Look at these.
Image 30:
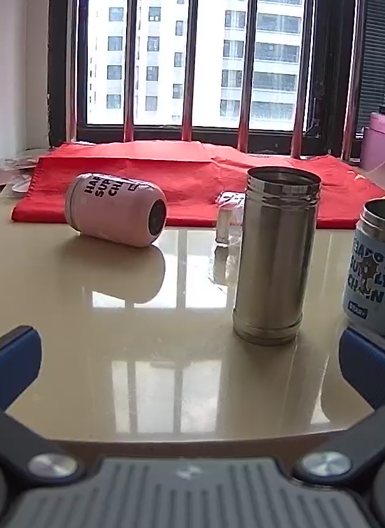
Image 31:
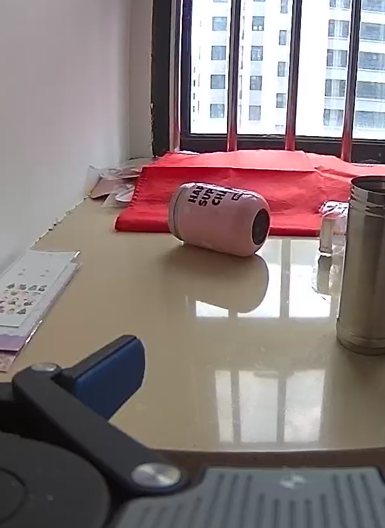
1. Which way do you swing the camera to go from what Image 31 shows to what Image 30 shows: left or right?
right
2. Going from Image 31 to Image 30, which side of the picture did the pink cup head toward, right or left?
left
